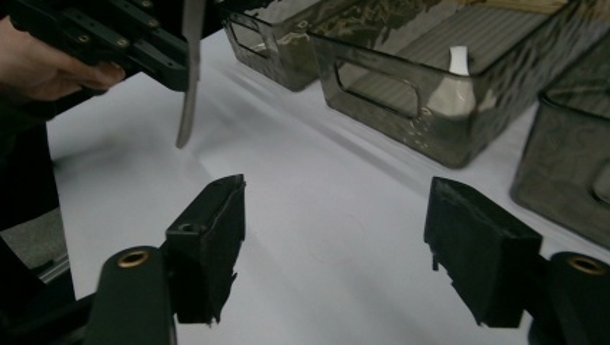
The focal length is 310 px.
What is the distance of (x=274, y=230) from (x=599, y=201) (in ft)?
0.605

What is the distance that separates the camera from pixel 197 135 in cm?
33.9

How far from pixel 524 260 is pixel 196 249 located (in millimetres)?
69

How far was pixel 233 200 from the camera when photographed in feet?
0.284

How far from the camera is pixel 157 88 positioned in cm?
45.2

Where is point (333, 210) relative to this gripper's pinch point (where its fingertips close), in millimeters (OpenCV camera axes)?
(12, 21, 112)

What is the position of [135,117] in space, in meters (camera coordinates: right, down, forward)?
(-0.221, -0.073, 0.409)

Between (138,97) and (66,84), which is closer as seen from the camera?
(66,84)

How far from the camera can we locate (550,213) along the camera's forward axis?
17.5 centimetres

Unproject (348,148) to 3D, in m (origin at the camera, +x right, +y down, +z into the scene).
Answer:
(0.037, -0.020, 0.261)

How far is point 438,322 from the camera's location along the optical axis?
0.521 ft

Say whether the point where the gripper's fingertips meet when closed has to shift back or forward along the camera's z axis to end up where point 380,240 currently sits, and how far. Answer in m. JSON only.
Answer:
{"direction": "forward", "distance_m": 0.086}

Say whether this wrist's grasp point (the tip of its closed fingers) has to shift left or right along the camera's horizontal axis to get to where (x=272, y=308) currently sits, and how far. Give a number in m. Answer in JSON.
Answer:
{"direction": "left", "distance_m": 0.028}

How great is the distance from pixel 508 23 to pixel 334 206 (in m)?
0.280

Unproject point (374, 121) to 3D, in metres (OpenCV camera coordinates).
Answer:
(0.058, -0.042, 0.257)

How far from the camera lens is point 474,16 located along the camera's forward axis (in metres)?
0.353

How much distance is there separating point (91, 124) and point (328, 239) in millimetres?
402

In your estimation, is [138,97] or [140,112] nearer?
[140,112]

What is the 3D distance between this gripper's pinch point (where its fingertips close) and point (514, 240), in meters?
0.060

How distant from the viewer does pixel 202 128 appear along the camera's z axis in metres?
0.346

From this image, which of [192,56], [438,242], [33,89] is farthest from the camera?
[33,89]

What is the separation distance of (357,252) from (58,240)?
1244mm

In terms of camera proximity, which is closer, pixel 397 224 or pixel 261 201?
pixel 397 224

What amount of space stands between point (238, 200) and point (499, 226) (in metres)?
0.066

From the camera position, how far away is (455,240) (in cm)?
8.4

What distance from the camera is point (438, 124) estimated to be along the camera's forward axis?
0.203 meters

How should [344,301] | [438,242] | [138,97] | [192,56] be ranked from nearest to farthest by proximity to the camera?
[438,242]
[344,301]
[192,56]
[138,97]
